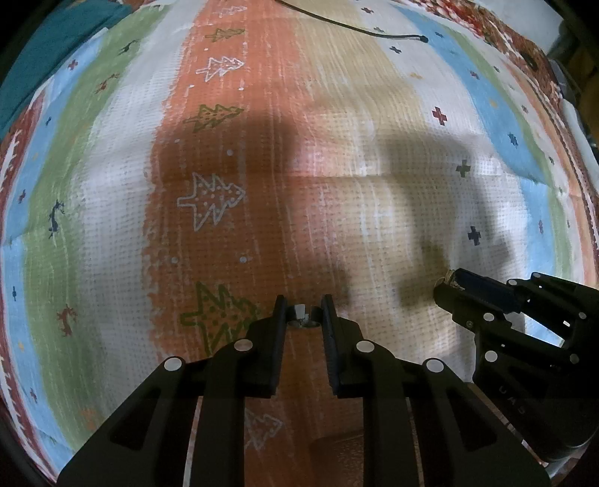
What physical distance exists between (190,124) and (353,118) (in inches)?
4.47

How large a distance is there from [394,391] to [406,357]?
86 mm

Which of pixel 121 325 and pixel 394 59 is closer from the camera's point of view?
pixel 121 325

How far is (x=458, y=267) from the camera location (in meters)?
0.14

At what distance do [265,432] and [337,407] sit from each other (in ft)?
0.15

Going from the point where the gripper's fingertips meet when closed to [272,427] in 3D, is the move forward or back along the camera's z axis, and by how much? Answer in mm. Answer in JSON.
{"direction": "back", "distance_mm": 30}

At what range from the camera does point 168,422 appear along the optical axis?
4.0cm

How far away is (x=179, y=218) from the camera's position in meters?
0.12

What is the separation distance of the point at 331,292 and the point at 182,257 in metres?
0.09

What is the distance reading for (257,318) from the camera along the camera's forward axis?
11.5 centimetres

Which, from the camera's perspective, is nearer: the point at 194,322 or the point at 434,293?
the point at 194,322

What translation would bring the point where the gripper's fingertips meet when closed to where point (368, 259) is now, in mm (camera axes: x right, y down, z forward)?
(38, -28, 0)

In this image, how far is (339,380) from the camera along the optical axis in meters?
0.06

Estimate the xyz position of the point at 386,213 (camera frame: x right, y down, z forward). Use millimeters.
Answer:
(52, -21, 137)

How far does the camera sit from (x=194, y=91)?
0.437 feet

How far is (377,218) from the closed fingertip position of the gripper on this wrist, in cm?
6.9

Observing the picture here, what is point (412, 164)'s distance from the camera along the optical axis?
144 millimetres

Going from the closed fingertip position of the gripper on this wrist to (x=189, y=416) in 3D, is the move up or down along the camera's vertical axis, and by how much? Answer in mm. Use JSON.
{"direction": "down", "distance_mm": 19}

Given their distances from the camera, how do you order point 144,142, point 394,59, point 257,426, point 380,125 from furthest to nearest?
point 394,59
point 380,125
point 144,142
point 257,426

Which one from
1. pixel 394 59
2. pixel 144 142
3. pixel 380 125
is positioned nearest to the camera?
pixel 144 142

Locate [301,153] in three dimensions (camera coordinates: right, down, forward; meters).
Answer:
(-0.001, -0.058, 0.135)

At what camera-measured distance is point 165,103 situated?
0.421ft

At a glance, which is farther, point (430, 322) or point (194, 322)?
point (430, 322)

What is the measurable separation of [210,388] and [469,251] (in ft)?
0.59

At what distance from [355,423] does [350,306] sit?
0.08 meters

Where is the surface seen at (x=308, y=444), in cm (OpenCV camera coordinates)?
(0.3, 12.3, 10.4)

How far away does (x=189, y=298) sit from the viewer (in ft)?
0.36
